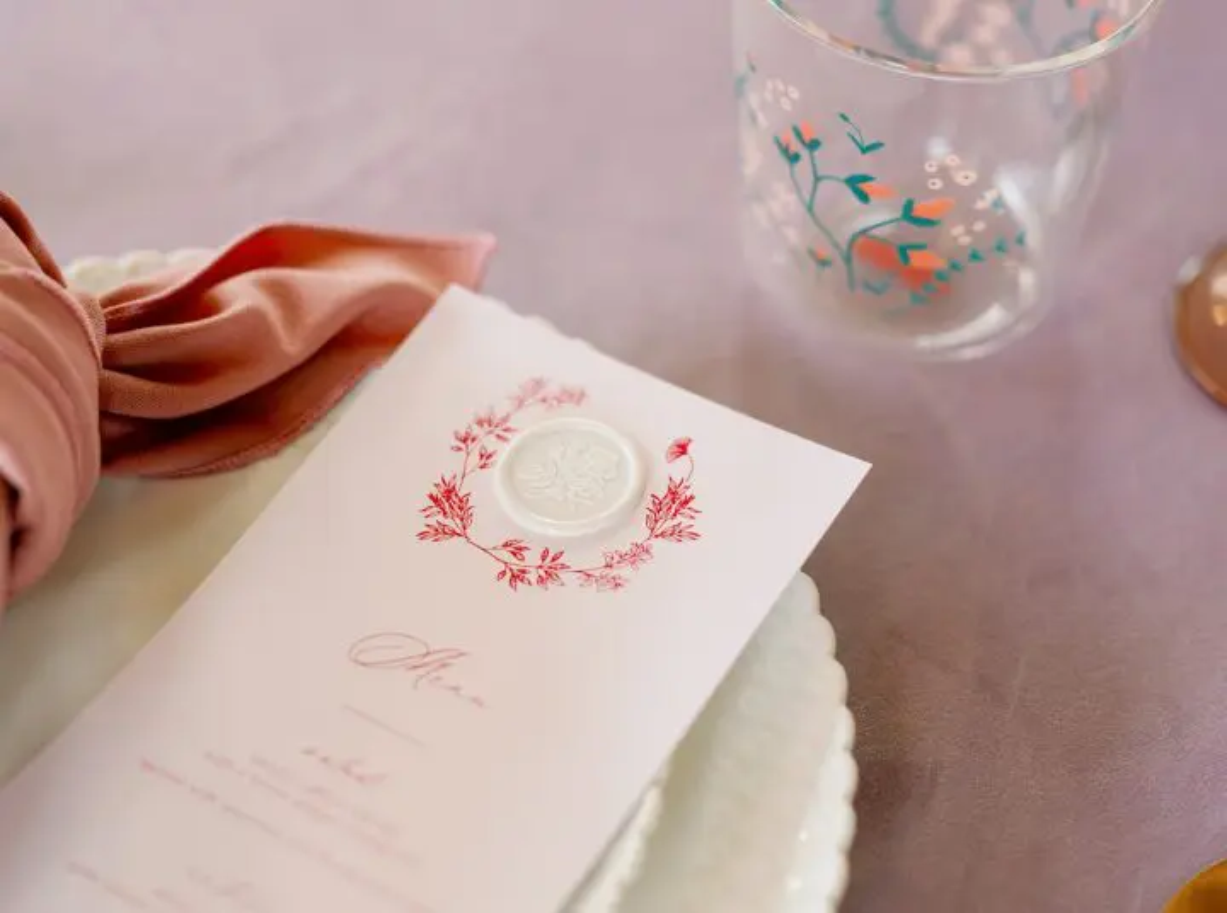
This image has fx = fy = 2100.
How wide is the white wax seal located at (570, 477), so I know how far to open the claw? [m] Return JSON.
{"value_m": 0.028}
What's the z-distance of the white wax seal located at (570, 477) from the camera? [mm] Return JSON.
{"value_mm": 401}
